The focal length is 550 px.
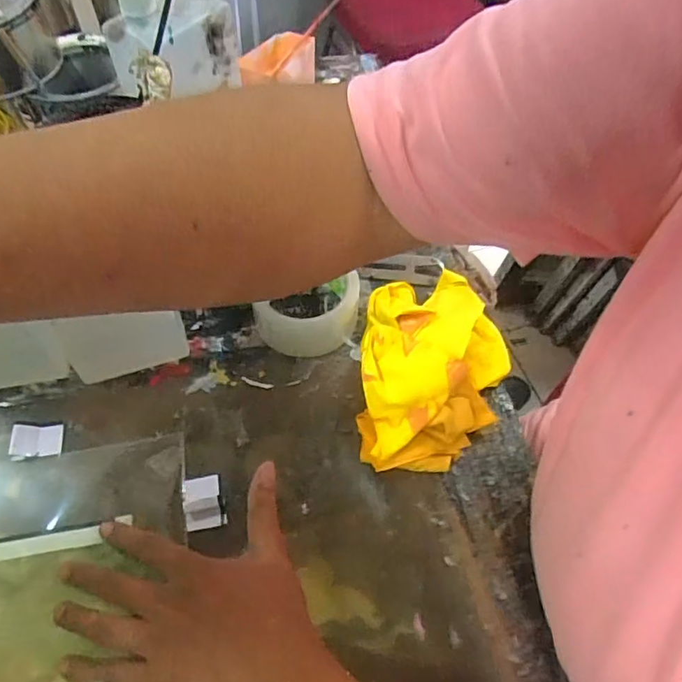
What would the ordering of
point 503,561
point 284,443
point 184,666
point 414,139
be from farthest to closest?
point 284,443 > point 503,561 > point 184,666 > point 414,139

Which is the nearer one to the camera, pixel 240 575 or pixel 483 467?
pixel 240 575

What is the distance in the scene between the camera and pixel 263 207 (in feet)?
0.669

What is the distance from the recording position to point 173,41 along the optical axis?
0.420 metres

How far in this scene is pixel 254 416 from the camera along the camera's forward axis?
18.29 inches

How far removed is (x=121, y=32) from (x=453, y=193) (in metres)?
0.337

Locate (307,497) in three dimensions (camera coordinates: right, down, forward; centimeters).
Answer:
(-2.7, 12.6, 44.2)

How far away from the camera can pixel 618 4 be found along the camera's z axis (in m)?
0.196

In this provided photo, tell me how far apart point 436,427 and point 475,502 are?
2.53 inches

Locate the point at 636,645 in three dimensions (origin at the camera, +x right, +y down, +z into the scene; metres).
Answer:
(0.144, 0.148, 0.273)

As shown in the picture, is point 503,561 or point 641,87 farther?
point 503,561

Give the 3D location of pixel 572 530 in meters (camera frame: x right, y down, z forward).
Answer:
(0.132, 0.108, 0.319)

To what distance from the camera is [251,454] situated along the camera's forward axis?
446 millimetres

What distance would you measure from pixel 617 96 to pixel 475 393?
30.4 cm

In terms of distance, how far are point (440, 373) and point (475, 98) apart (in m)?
0.251

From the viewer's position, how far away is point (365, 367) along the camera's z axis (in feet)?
1.510

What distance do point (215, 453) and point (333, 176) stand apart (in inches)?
11.57

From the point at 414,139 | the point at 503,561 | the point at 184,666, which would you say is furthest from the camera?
the point at 503,561

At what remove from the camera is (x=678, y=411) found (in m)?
0.234

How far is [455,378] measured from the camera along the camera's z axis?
1.457 feet

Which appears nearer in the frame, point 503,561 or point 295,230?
point 295,230

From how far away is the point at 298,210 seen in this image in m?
0.213

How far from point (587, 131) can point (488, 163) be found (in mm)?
37
